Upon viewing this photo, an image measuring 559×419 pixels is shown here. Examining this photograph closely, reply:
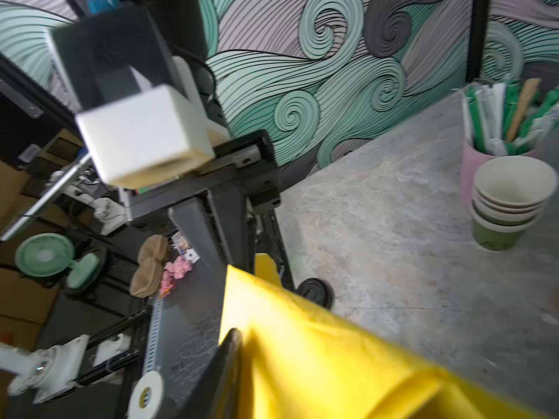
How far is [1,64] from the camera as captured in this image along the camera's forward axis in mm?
465

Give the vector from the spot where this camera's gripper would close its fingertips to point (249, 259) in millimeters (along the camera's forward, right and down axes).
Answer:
(48, -17, -21)

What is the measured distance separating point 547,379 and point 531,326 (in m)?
0.068

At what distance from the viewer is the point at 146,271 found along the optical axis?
2.696ft

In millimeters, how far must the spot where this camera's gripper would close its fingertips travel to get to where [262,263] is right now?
56

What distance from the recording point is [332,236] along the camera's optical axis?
0.642 metres

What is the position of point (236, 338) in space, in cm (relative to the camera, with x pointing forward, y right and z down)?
(8.8, -1.6, 4.5)

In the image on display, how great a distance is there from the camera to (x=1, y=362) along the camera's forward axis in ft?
2.090

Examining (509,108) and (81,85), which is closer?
(81,85)

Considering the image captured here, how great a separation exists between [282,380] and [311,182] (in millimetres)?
741

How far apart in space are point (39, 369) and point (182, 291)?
1.487 ft

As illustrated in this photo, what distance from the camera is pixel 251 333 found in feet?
0.296

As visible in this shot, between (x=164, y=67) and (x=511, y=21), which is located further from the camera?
(x=511, y=21)

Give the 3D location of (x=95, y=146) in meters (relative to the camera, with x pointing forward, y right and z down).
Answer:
(0.074, -0.059, -0.019)

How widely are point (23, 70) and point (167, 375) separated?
74.8 cm

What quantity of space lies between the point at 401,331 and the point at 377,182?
0.363m

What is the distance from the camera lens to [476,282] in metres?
0.453

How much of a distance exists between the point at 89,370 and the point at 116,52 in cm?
100.6

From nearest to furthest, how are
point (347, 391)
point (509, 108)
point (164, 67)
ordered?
point (347, 391), point (164, 67), point (509, 108)

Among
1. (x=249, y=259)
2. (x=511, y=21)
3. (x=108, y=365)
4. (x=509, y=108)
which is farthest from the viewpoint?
(x=108, y=365)

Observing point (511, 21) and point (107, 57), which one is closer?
point (107, 57)

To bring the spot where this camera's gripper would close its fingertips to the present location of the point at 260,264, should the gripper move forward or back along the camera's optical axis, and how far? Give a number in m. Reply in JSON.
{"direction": "forward", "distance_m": 0.051}

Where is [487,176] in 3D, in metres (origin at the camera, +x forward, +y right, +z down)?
(0.383, 0.333, -0.049)

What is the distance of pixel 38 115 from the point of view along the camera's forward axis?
554 millimetres

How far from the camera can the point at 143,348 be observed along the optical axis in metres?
0.721

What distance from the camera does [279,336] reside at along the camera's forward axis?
7.6 cm

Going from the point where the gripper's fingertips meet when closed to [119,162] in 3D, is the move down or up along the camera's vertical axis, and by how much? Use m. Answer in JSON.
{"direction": "up", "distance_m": 0.064}
